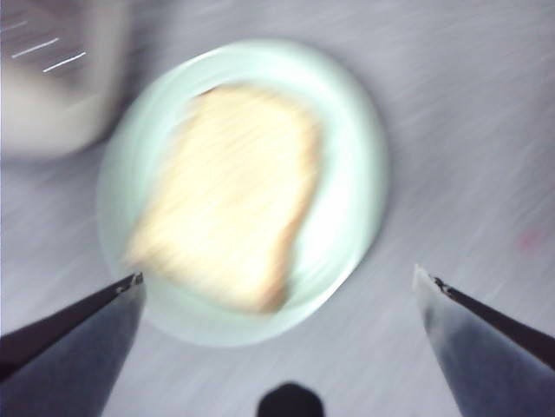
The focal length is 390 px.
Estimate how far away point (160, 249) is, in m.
0.275
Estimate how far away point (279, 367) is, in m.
0.260
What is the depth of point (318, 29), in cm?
27.6
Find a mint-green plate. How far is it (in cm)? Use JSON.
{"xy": [342, 221], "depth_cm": 25.3}
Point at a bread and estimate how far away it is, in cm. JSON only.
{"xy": [218, 225], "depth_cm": 26.2}
